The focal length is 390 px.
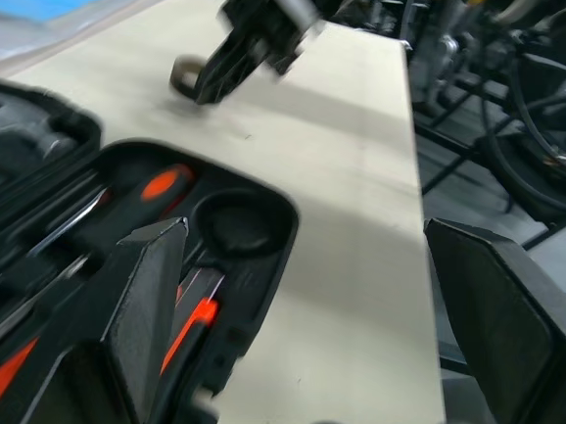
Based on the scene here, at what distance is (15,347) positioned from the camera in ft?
0.509

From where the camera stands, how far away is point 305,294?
0.231m

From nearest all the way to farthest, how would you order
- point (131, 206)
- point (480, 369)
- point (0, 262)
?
1. point (480, 369)
2. point (0, 262)
3. point (131, 206)

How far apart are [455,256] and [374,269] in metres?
0.173

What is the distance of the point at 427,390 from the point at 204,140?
0.802ft

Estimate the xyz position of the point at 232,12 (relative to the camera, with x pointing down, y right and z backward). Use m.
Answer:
(-0.149, -0.038, -0.284)

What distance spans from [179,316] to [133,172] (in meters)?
0.115

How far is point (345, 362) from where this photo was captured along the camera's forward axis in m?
0.202

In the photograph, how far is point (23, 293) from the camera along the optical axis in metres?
0.171

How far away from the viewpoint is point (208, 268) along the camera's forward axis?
20.9 cm

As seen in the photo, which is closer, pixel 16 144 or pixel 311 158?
pixel 16 144

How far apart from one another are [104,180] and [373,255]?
0.604ft

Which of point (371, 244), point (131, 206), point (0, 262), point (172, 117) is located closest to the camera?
point (0, 262)

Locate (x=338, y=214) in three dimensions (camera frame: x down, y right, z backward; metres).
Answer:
(0.002, 0.042, -0.293)

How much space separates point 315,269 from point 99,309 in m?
0.194

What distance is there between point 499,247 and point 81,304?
7.7cm

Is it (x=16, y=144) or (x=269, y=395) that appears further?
(x=16, y=144)

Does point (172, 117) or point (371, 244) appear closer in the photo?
point (371, 244)

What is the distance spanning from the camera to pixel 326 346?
0.679 feet

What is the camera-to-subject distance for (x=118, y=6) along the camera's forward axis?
509 mm

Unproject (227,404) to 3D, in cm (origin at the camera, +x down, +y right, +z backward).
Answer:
(8.8, -2.5, -17.3)

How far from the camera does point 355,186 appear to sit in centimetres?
32.6

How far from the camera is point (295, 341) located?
0.206m
